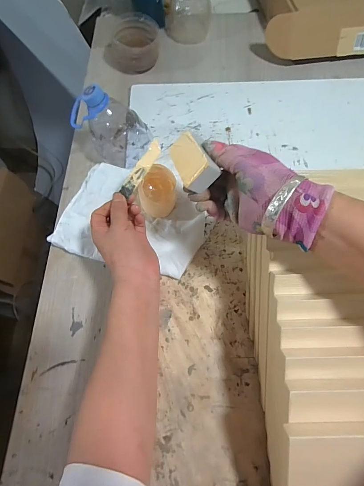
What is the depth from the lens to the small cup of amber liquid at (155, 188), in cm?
42.3
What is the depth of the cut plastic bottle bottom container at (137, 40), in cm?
58.6
